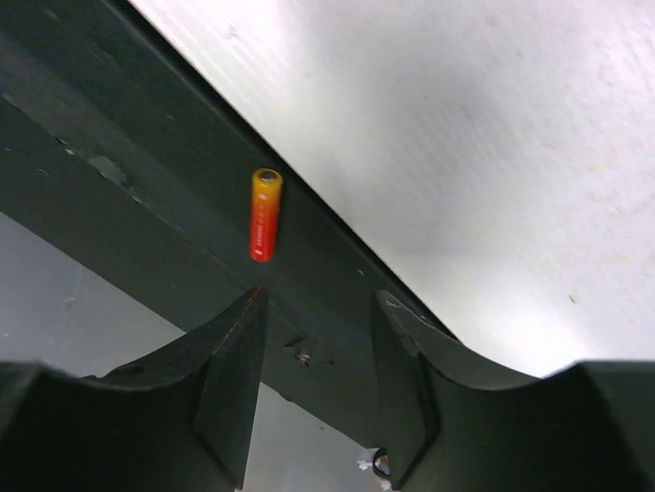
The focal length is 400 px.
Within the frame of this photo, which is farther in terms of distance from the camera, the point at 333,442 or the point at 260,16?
the point at 333,442

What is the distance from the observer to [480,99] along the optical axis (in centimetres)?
11.9

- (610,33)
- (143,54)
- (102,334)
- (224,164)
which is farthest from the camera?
(102,334)

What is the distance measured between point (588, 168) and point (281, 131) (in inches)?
3.96

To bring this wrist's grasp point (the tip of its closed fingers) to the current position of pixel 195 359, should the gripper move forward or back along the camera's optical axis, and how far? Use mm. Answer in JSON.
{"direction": "back", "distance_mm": 69}

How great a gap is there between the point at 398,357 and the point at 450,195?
0.241 feet

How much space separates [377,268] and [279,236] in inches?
1.75

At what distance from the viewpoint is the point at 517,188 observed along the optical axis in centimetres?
13.7

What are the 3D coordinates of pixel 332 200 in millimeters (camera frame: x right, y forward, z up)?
(3, 155, 17)

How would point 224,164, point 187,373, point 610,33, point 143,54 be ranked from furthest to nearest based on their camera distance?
point 224,164 > point 143,54 > point 610,33 > point 187,373

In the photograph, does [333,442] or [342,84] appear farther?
[333,442]

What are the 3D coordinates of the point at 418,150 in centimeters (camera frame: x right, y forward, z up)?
(3.1, 13.4, 3.1)

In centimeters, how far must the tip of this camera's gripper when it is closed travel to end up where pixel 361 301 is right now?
5.0

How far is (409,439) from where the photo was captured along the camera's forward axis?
0.263 feet

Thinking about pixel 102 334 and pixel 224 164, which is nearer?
pixel 224 164

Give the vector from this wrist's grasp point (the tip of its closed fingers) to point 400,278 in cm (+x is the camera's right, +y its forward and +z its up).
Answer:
(3.6, 3.0, 0.4)

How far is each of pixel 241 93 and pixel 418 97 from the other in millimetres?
56

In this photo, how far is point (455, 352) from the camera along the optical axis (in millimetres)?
86

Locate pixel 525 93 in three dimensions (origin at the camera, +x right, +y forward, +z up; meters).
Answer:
(0.058, 0.115, 0.043)

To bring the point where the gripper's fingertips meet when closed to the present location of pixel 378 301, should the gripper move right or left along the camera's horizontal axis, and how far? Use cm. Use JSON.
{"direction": "right", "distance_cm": 1.9}

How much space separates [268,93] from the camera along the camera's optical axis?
12.9 centimetres

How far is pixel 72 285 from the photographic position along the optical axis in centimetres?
23.0

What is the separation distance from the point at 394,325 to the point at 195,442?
0.055 m

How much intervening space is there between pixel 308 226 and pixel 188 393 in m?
0.110

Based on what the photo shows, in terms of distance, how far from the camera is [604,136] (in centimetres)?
11.9

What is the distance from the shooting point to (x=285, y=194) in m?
0.157

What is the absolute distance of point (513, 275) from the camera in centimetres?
16.5
